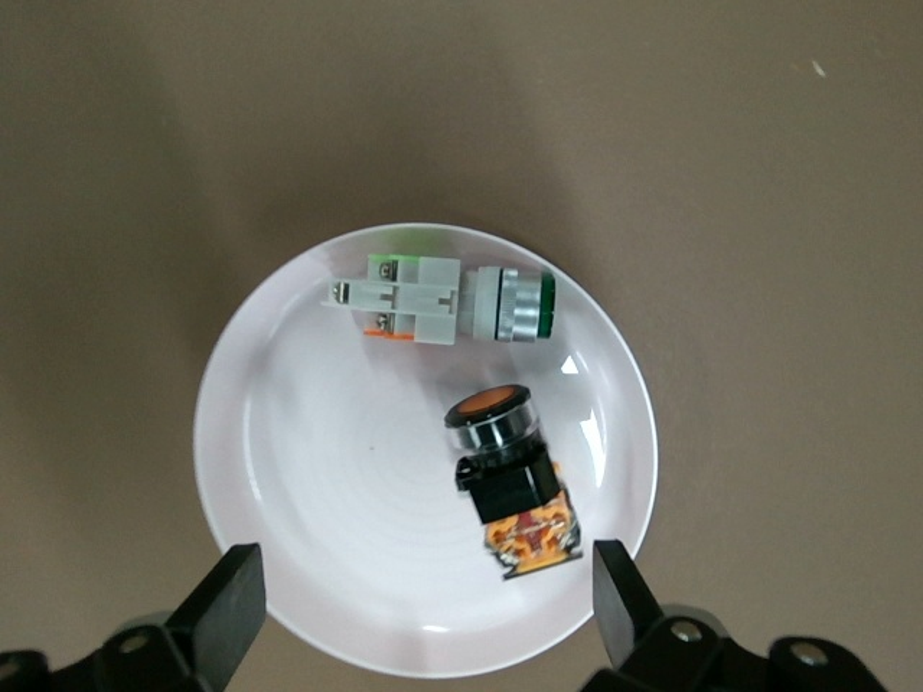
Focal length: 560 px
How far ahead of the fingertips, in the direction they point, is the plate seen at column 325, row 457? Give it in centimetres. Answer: In the pointing direction, the distance still to close between the jaws and the plate is 7.7 cm.
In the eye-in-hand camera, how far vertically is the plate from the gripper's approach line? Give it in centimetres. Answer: In the wrist view, the vertical jog that puts the tool tip in line with the plate is 0.4 cm up.
